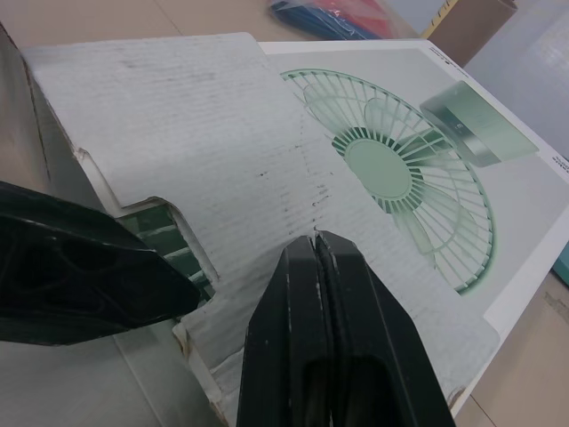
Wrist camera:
The range from the camera to the surface at (219,45) is 13.6 centimetres.
From where the picture was taken, the surface at (86,278) is about 7.0 centimetres away.
The segment joining the surface at (470,116) and the surface at (435,316) has a length of 13.6 centimetres.
The segment joining the surface at (316,269) and the surface at (86,278) has a length of 4.9 centimetres.
The surface at (60,56) has a depth from the camera of 10.8 centimetres.
Measured from the camera, the farther of the surface at (470,116) and the surface at (304,297) is the surface at (470,116).
The surface at (435,316) sits 10.8 centimetres from the camera.
Looking through the camera, the surface at (316,269) is about 8.1 centimetres away.
